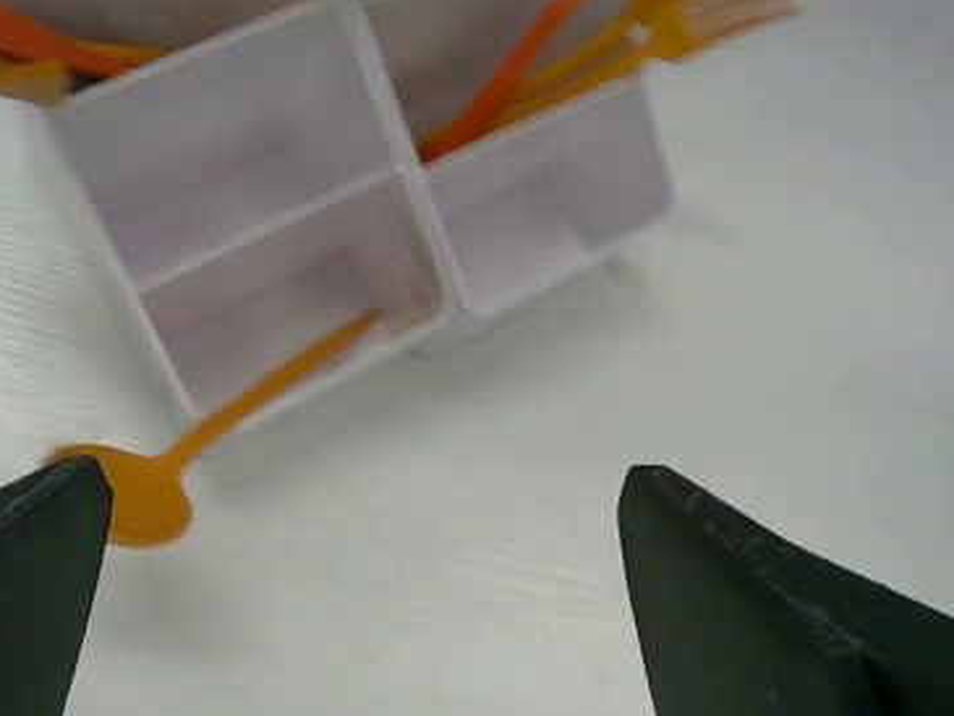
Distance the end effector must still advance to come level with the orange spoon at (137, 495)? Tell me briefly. The orange spoon at (137, 495): 6.1 centimeters.
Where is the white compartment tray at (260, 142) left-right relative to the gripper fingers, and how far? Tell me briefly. 4.8 centimeters to the left.
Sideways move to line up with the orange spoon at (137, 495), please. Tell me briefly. Probably 6.3 centimeters to the left.
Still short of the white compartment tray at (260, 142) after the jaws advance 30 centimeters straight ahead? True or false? false
